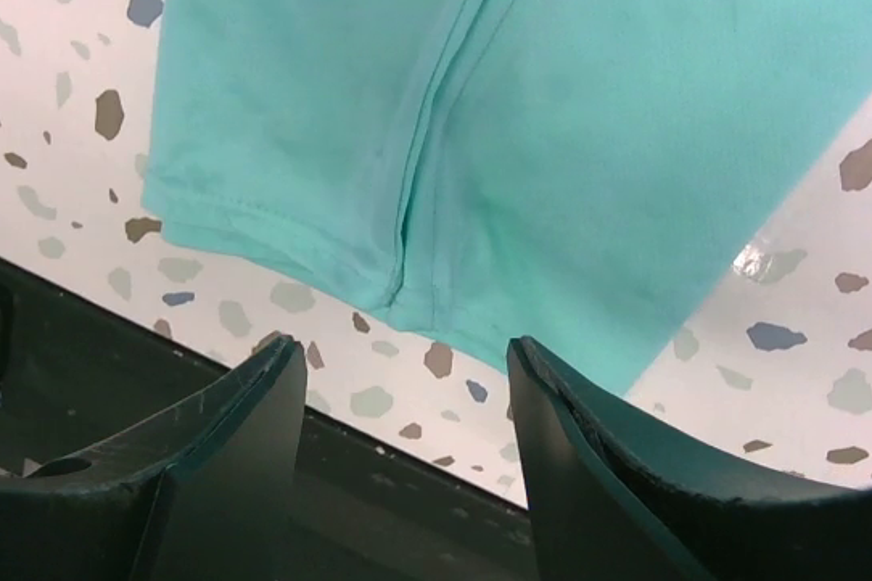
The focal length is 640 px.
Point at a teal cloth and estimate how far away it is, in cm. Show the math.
Pixel: (496, 111)
Edges: (153, 135), (834, 135)
Apparent size = 834 - 153 = 681 px
Actual size ~ 23.1 cm
Depth = focal length * actual size / apparent size = 640 * 23.1 / 681 = 21.7 cm
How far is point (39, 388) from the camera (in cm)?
31.0
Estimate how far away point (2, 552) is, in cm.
4.6
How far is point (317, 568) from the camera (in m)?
0.323
